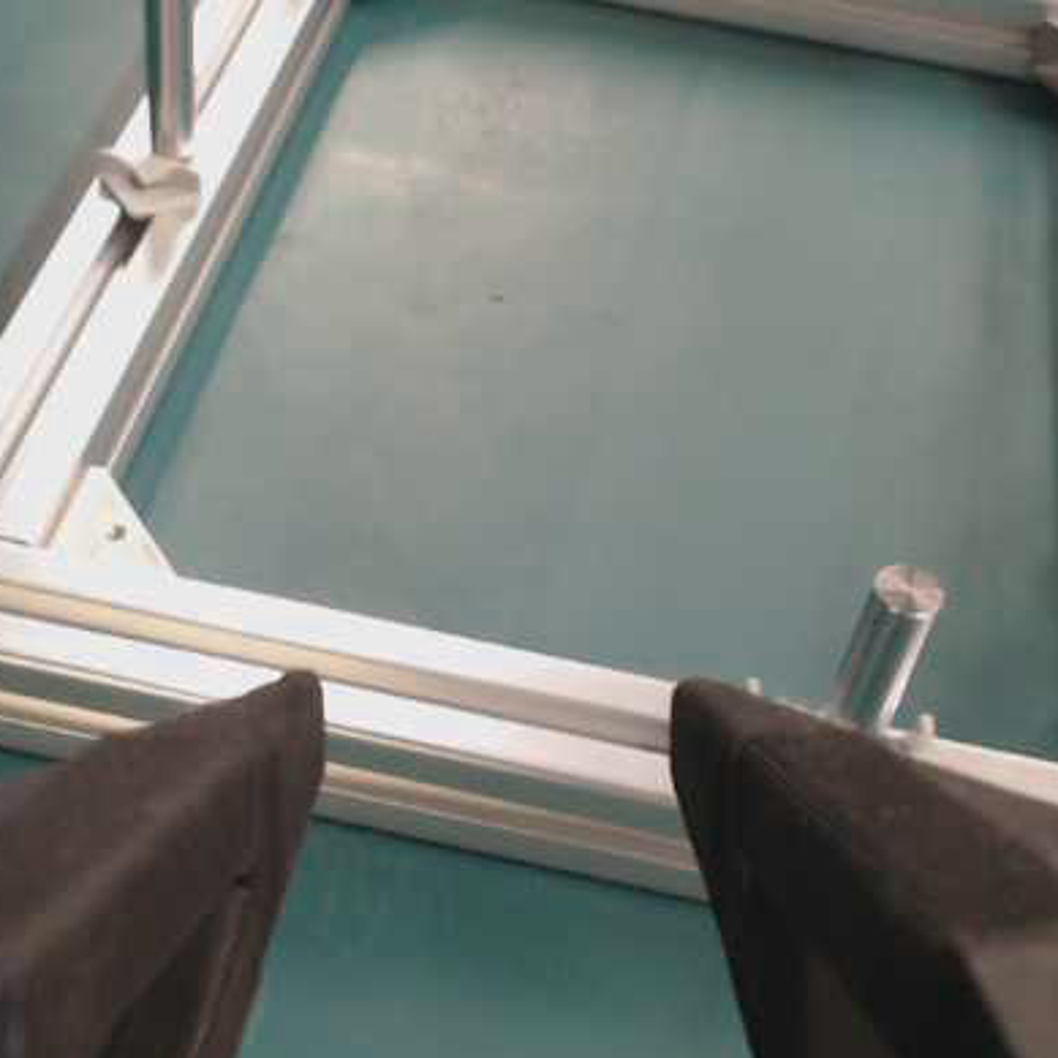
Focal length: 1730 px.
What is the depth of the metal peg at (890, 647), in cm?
30.1
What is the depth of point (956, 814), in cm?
10.1
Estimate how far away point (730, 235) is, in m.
0.491
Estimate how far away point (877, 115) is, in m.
0.538
